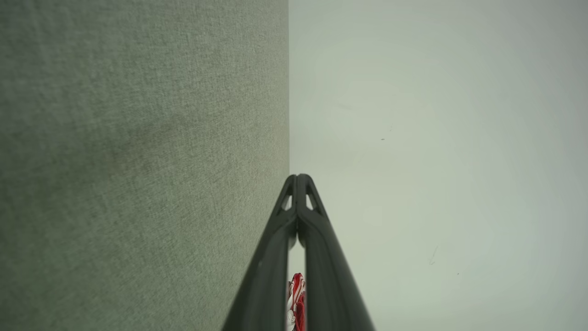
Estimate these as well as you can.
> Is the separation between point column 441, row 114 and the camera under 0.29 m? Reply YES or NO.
NO
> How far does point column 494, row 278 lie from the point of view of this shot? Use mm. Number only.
453
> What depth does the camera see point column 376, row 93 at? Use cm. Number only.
38.9
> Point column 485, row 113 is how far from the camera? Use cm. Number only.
35.9
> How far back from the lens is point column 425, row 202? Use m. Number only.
0.426
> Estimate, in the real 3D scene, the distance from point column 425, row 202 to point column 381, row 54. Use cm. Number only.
28.6
